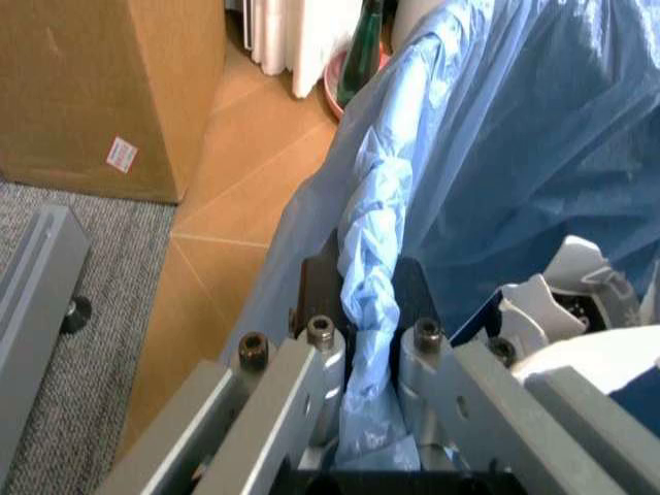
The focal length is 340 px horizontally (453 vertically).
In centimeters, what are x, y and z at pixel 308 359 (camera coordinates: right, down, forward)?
(-0.4, 2.0, 7.9)

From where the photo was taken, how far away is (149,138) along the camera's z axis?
17.74 inches

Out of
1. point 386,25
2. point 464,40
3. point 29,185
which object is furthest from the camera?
point 386,25

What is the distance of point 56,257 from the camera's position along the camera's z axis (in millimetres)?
383

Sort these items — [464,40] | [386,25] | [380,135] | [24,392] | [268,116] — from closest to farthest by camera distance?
[380,135] → [464,40] → [24,392] → [268,116] → [386,25]

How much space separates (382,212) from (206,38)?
57.5cm

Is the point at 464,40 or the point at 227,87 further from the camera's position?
the point at 227,87

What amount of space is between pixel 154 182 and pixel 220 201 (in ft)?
0.332

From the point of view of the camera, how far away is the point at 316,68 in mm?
687

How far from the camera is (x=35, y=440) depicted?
0.376 metres

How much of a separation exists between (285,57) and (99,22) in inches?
15.59

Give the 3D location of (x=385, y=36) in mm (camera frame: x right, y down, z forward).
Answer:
(150, -415, 868)

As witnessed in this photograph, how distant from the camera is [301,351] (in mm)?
81

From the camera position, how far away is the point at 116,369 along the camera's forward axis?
0.422 metres

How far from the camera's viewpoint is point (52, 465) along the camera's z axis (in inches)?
14.51

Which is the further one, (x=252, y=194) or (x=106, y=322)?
(x=252, y=194)

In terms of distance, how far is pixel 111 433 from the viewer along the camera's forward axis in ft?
1.283

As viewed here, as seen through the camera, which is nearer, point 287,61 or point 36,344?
point 36,344

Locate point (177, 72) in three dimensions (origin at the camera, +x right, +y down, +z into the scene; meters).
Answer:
(-0.210, -0.186, 0.466)

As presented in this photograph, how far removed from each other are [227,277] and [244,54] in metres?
0.426

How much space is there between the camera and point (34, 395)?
14.31 inches

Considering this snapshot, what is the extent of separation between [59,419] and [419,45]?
1.579ft

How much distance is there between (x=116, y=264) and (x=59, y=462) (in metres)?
0.197
